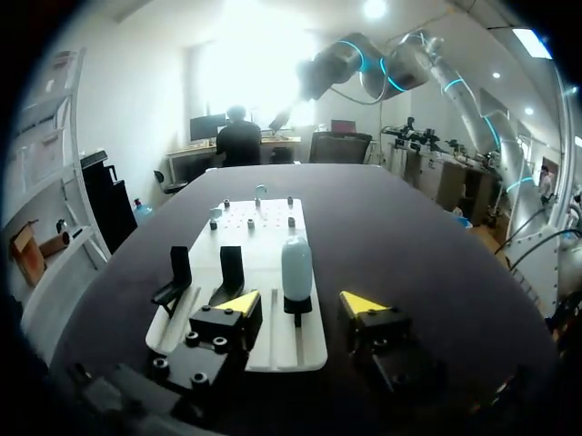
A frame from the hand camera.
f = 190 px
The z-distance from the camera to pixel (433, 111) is 1.9 meters.
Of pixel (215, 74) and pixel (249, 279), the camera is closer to pixel (249, 279).
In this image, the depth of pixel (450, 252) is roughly 0.2 meters.
